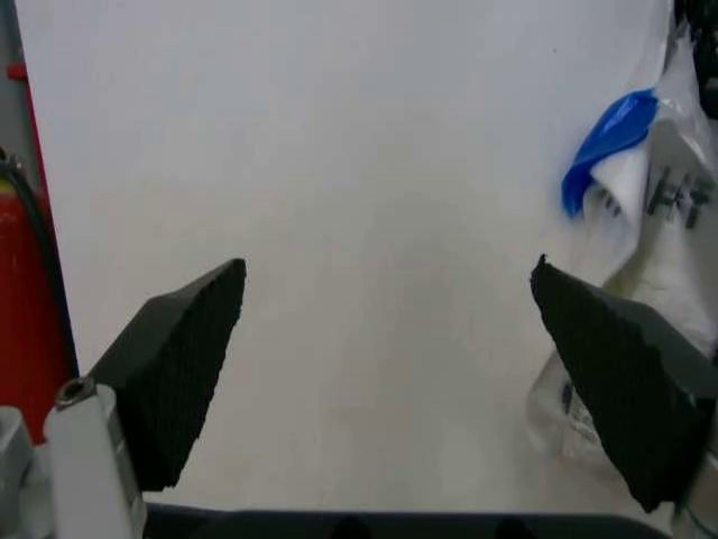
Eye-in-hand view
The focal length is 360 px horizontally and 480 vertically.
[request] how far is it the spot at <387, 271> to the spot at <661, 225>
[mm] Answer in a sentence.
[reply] A straight line from the spot at <387, 271> to the spot at <661, 225> would be 298 mm long.
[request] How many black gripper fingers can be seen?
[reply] There are two black gripper fingers.
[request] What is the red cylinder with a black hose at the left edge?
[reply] A fire extinguisher
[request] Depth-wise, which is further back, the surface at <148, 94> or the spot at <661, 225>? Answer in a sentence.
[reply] Of the surface at <148, 94> and the spot at <661, 225>, the more remote from the camera is the surface at <148, 94>.
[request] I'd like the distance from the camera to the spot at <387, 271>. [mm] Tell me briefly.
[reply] The camera depth at the spot at <387, 271> is 473 mm.
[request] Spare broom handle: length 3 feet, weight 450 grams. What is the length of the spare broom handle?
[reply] 3 feet
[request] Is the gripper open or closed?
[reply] Open
